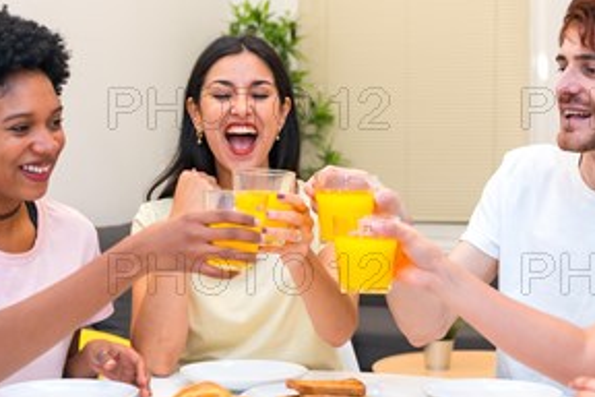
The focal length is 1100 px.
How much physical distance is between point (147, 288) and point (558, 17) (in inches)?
147

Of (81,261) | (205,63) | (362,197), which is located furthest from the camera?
(205,63)

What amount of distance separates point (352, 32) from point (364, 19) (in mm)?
97

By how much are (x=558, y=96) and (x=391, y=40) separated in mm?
3792

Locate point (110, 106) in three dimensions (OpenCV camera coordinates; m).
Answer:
(-0.83, -0.41, 4.91)

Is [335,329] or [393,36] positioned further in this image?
[393,36]

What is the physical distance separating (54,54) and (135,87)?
3007 mm

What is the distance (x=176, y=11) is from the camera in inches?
215

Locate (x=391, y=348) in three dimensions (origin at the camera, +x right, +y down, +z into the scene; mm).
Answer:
(393, 625, 4627)

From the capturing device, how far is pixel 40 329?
67.6 inches

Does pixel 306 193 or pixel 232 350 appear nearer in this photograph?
pixel 306 193

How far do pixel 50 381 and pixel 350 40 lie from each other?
440 centimetres

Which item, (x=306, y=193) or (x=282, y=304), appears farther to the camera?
(x=282, y=304)

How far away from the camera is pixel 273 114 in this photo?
2.59 m

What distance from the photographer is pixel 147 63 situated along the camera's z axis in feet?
17.1

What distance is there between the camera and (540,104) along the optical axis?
558cm

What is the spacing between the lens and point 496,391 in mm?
1739

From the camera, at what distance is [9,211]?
201 centimetres

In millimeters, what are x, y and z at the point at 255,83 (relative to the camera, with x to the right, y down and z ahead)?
(-99, -269, 2582)

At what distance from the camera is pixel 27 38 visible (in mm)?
2042

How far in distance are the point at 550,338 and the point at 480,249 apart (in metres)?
0.53

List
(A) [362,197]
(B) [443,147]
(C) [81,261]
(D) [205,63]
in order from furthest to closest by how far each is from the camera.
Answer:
(B) [443,147] → (D) [205,63] → (C) [81,261] → (A) [362,197]

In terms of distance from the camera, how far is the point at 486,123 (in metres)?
5.72
